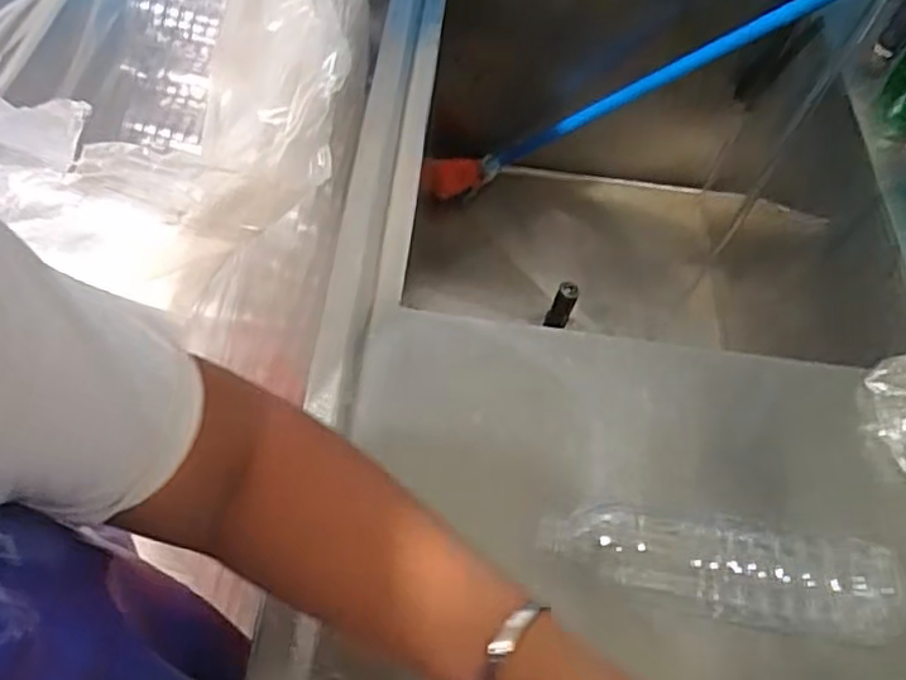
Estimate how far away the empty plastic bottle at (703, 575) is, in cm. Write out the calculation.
Edge pixels: (541, 544), (905, 600)
Real size ≈ 23.0 cm
Apparent size = √((905 - 541)² + (600 - 544)²) = 368 px
Focal length ≈ 760 px
Depth = focal length · real size / apparent size = 760 · 23.0 / 368 = 47.5 cm
